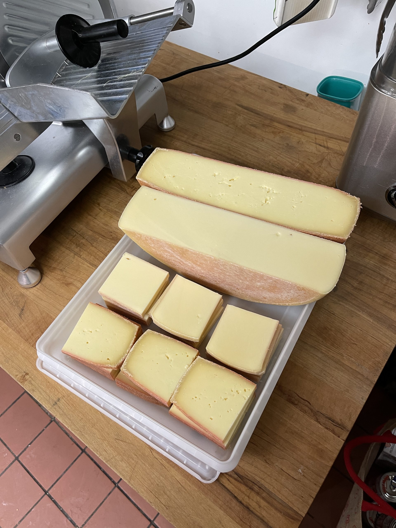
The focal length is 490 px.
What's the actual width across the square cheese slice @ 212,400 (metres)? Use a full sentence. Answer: The width of the square cheese slice @ 212,400 is 0.096 metres.
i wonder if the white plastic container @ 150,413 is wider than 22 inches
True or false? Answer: False.
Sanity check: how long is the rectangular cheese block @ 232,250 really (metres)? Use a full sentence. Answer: Measured end to end, the rectangular cheese block @ 232,250 is approximately 0.319 metres.
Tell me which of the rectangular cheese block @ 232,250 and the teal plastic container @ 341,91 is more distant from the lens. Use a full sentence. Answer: Of the rectangular cheese block @ 232,250 and the teal plastic container @ 341,91, the more distant from the viewpoint is the teal plastic container.
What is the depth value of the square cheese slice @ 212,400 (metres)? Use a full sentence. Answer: Measured from the camera, the square cheese slice @ 212,400 is 0.636 metres away.
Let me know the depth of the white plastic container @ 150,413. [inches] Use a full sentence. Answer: The estimated depth of the white plastic container @ 150,413 from the camera is 26.2 inches.
